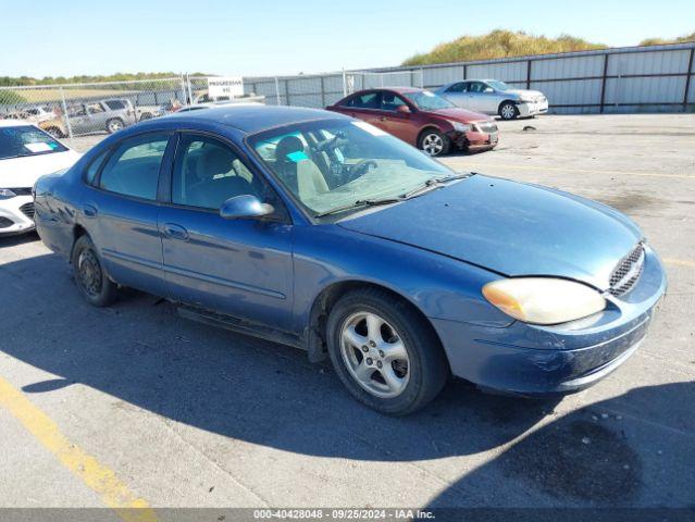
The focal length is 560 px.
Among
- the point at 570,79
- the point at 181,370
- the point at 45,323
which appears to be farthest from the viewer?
the point at 570,79

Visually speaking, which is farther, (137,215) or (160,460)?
(137,215)

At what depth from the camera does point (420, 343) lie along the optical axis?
2.80 metres

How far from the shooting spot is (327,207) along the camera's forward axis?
336 cm

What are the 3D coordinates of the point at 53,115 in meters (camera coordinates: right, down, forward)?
(-10.08, -4.98, 19.35)

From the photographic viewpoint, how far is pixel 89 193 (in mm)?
4604

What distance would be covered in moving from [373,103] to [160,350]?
10138 mm

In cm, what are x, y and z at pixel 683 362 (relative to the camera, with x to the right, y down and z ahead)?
(203, 61, 340)

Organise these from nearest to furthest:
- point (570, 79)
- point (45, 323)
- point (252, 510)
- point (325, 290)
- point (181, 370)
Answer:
point (252, 510), point (325, 290), point (181, 370), point (45, 323), point (570, 79)

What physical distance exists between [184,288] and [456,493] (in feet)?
7.57

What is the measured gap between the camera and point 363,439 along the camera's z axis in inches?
116

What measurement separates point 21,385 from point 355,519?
255 cm

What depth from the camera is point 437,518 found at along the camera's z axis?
2.40 m

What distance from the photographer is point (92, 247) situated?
4.72 m

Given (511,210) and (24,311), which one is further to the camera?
(24,311)

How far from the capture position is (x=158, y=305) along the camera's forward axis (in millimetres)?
4923

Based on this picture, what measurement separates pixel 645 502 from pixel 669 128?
1624 centimetres

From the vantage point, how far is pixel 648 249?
11.1 feet

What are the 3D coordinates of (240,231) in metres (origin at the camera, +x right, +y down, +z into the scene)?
(-0.65, -0.18, 3.45)

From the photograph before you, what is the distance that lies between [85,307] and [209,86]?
49.1 feet

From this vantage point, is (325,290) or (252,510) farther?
(325,290)

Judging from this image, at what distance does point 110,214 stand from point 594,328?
11.5ft

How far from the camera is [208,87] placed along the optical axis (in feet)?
61.1
